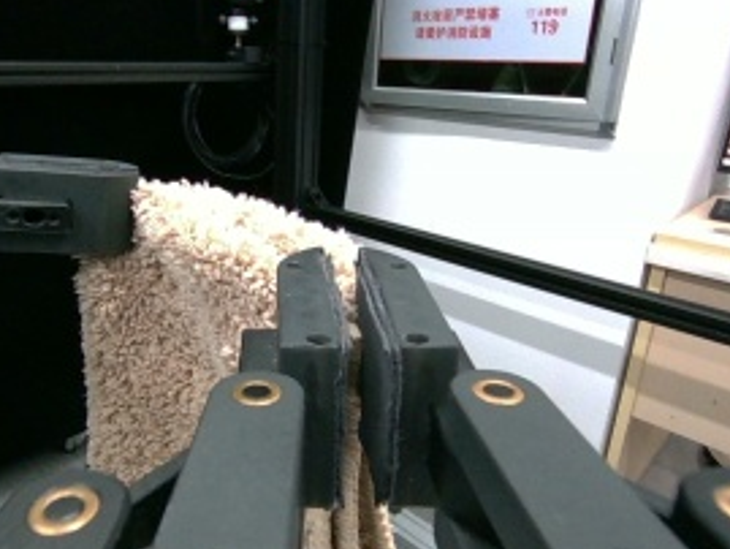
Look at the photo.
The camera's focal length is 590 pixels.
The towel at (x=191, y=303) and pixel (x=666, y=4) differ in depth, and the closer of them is the towel at (x=191, y=303).
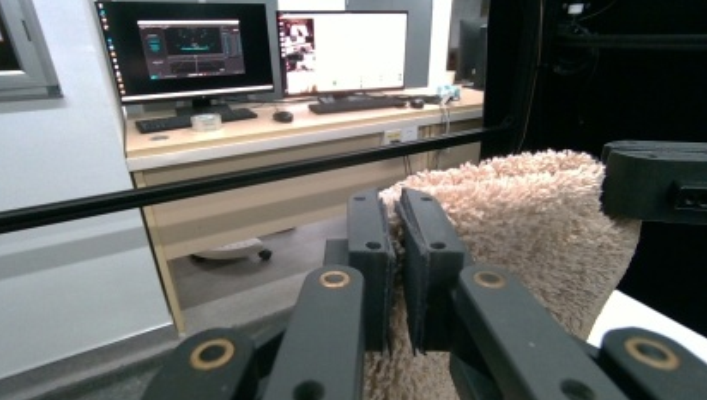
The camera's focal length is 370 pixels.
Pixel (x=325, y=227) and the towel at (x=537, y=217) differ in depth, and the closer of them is the towel at (x=537, y=217).
